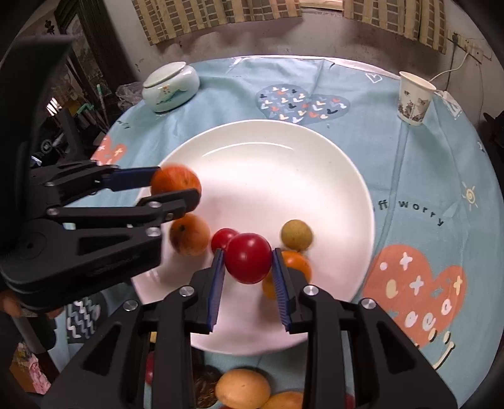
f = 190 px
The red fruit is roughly 2.9cm across.
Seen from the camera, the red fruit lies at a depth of 10.9cm.
